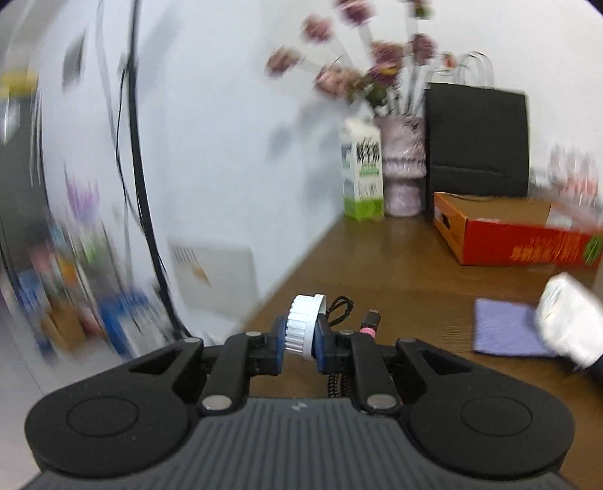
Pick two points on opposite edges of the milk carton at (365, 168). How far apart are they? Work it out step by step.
Real size ≈ 9.2 cm
Endpoints: (341, 170), (382, 168)
Size in the image = √((382 − 341)² + (170 − 168)²) = 41 px
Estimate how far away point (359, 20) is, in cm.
39.1
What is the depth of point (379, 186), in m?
0.60
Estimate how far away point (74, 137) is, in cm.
120.2
